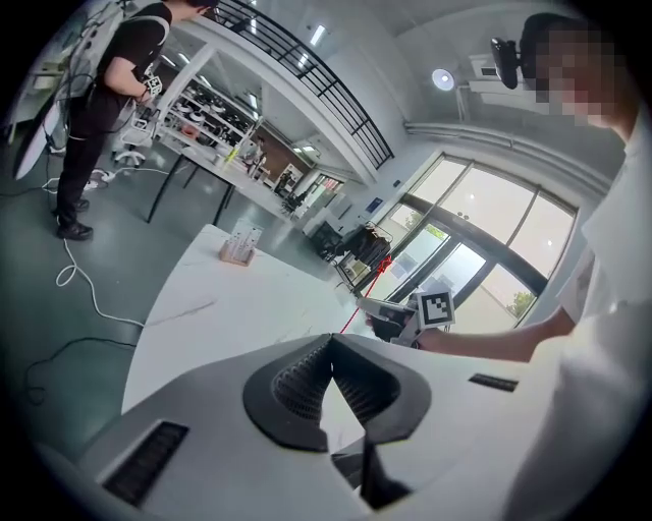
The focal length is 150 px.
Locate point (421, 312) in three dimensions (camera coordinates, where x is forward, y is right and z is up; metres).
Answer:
(0.236, 0.162, -0.092)

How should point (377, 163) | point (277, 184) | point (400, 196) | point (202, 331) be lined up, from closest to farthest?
point (202, 331)
point (400, 196)
point (377, 163)
point (277, 184)

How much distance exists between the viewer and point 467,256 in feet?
7.274

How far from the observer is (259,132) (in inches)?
174.36

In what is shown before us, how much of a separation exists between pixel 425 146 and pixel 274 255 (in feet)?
16.099

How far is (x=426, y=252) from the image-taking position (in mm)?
2813

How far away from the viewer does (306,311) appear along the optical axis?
0.567m

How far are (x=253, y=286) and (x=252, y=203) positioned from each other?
145.51 inches

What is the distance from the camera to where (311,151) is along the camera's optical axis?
468.9cm

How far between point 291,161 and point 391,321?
6.437 metres

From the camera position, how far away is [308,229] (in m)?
4.593

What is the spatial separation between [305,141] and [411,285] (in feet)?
17.969

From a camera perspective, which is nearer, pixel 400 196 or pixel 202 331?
pixel 202 331

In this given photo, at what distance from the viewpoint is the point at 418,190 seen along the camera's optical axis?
11.482 feet

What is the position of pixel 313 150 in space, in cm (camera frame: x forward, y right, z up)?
(453.7, -48.5, 371.2)

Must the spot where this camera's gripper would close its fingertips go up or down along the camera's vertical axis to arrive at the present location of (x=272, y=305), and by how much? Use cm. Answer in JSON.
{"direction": "down", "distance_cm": 9.2}

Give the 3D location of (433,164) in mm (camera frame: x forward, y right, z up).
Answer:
(3296, 2861, 2601)

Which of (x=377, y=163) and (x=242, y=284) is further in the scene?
(x=377, y=163)

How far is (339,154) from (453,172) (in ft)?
9.800

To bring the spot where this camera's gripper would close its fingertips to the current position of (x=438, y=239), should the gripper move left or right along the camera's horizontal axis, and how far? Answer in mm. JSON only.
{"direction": "right", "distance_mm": 2234}

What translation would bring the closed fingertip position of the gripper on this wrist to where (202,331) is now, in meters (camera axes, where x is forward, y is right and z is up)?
(0.136, -0.262, -0.092)

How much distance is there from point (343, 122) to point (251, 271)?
4.508m

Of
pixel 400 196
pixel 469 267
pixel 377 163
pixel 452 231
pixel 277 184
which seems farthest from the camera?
pixel 277 184

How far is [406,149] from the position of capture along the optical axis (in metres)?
3.753

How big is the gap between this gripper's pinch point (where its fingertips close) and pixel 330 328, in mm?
533

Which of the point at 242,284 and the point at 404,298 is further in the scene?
the point at 404,298

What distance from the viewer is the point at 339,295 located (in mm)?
2989
